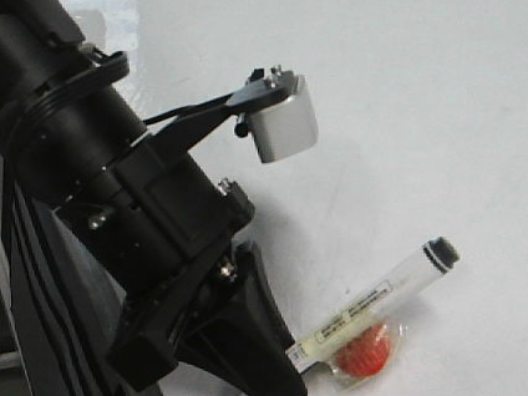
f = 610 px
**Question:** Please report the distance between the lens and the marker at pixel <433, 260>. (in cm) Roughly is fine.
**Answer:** 27cm

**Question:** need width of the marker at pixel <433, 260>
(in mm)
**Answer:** 14mm

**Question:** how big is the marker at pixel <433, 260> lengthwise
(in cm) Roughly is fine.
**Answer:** 9cm

